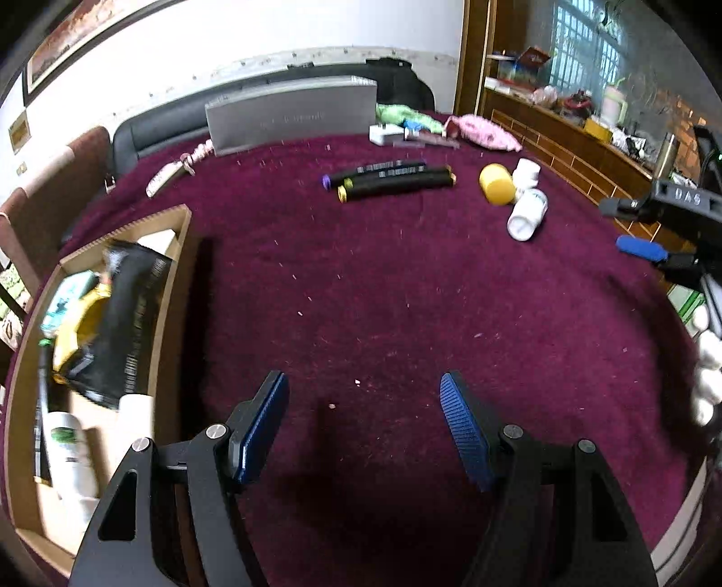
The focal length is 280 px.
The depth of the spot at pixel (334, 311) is 7.2 inches.
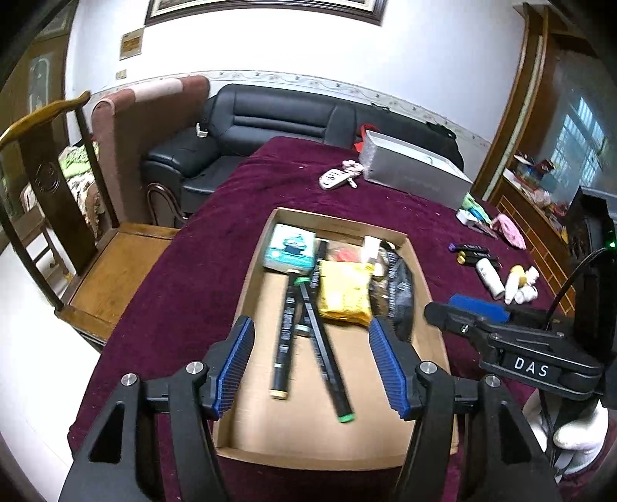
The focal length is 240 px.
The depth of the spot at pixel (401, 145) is 23.7 inches.
